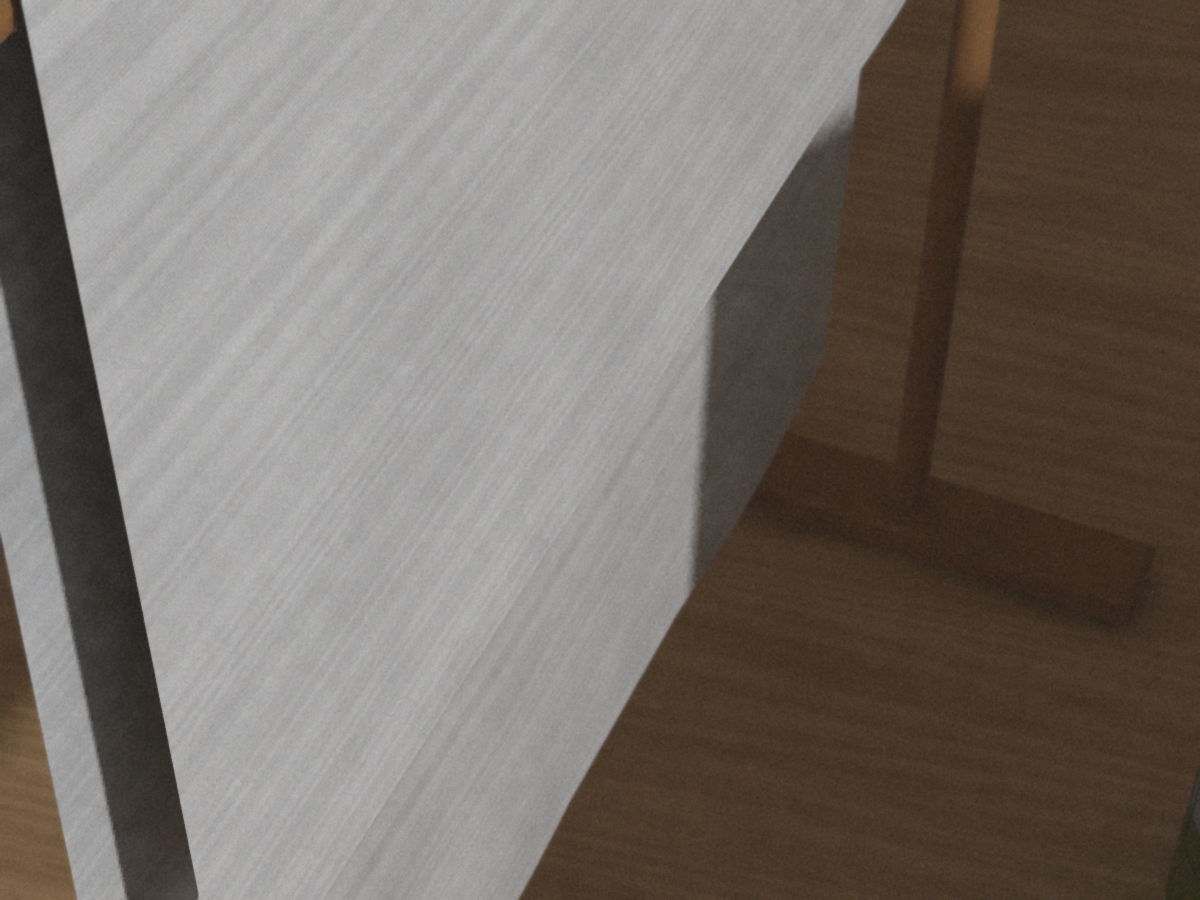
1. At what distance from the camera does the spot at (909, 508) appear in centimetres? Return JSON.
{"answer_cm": 81.3}
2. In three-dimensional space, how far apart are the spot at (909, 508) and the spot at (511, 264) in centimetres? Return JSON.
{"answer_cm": 45.4}
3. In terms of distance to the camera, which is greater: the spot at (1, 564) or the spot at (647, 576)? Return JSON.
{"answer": "spot at (1, 564)"}
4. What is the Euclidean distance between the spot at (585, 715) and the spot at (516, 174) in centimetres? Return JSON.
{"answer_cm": 23.8}
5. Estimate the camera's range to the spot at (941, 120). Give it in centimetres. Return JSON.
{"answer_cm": 70.9}
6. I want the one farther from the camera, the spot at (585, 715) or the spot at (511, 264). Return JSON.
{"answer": "spot at (585, 715)"}
